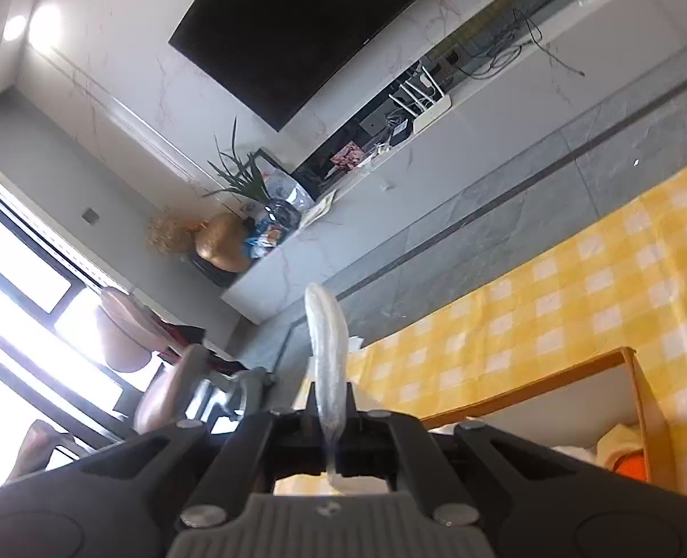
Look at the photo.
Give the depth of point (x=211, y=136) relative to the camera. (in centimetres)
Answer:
202.6 centimetres or so.
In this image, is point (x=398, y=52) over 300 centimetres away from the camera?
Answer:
no
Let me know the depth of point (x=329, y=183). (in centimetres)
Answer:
Estimated at 206.7 centimetres.
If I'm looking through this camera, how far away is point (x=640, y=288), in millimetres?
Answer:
About 329 millimetres from the camera.
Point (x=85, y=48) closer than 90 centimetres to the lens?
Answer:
no
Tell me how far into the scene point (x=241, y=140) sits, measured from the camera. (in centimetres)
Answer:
Maybe 201.1 centimetres.
